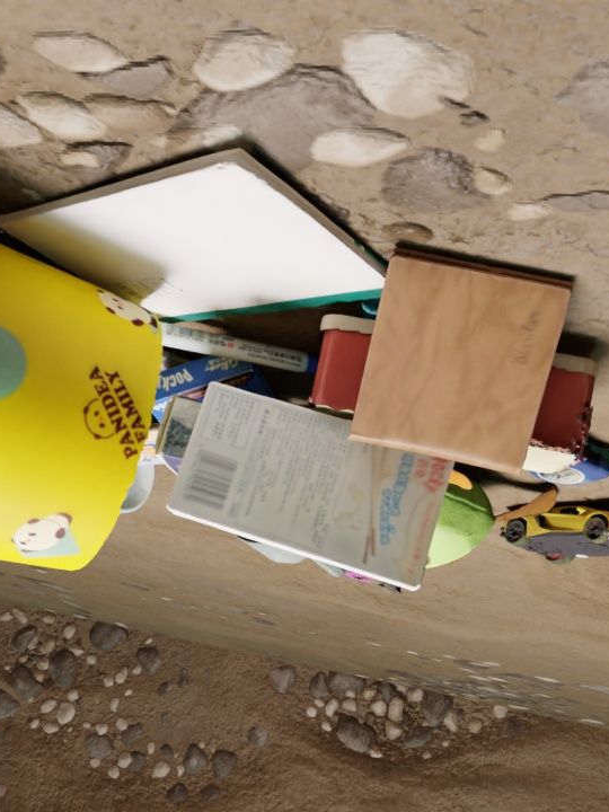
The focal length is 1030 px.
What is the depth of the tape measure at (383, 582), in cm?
69.7
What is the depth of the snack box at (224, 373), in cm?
81.5
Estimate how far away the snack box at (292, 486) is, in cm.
62.2
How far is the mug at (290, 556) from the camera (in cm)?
103.8
